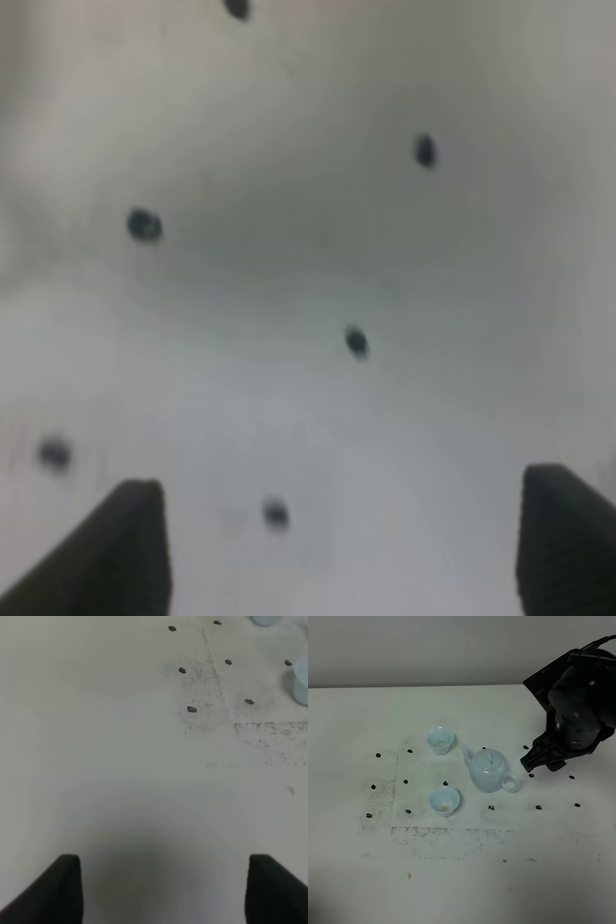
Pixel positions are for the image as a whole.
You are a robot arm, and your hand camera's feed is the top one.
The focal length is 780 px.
The estimated depth of the point at (241, 402) from the camera is 0.25 m.
The distance from the point at (241, 402) to the point at (342, 268) is 0.05 m.
The z-distance from the camera to the point at (234, 293) is 0.24 m.
The point at (342, 268) lies at roughly 0.25 m from the camera.
distance from the point at (234, 293) to the point at (76, 126) is roughly 0.07 m
Measured in 3D, the distance from the point at (34, 312) to the point at (16, 112) is 0.06 m.
